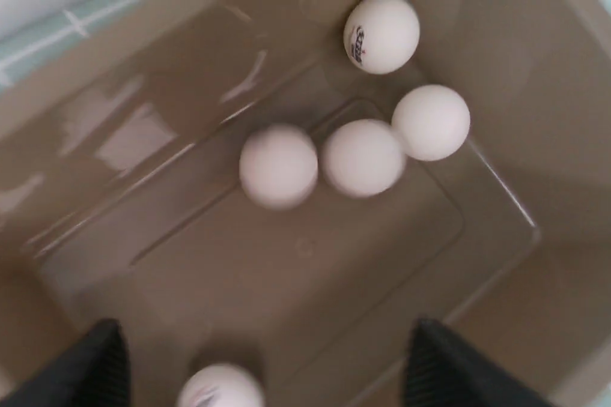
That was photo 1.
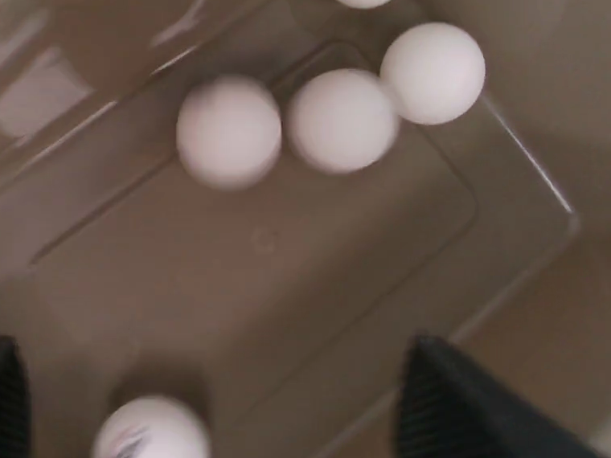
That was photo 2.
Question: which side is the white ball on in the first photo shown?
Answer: Right

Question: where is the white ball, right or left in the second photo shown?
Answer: Right

